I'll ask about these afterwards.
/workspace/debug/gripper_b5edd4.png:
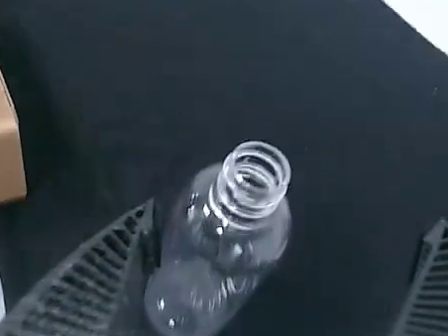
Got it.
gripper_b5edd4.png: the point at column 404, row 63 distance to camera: 35.4cm
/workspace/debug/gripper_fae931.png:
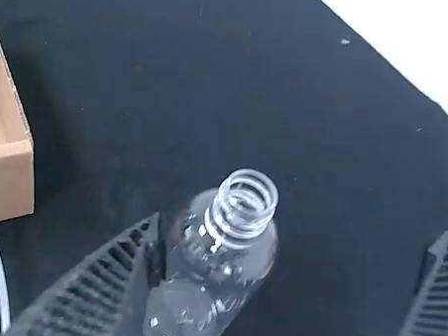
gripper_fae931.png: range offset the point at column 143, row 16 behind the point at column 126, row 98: 5.8cm
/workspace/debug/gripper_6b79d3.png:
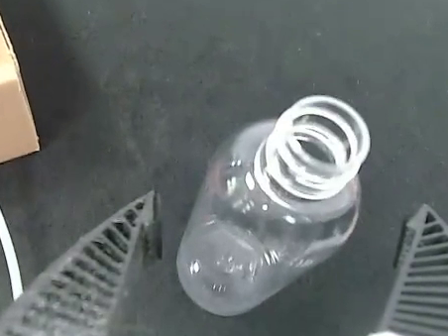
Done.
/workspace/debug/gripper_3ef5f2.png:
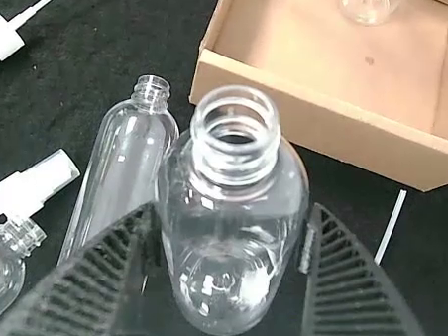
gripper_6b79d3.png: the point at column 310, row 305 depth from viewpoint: 18.4cm
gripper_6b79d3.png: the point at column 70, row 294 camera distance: 9.5cm
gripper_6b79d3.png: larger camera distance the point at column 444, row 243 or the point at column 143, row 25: the point at column 143, row 25
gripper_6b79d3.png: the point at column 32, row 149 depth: 18.4cm
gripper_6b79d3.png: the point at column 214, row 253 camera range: 13.5cm
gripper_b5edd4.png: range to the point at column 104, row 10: 31.0cm
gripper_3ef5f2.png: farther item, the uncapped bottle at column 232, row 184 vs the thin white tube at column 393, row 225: the thin white tube
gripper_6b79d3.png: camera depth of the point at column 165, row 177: 19.7cm
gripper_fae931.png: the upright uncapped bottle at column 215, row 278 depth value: 15.8cm
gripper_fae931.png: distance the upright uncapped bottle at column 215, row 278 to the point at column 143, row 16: 26.0cm
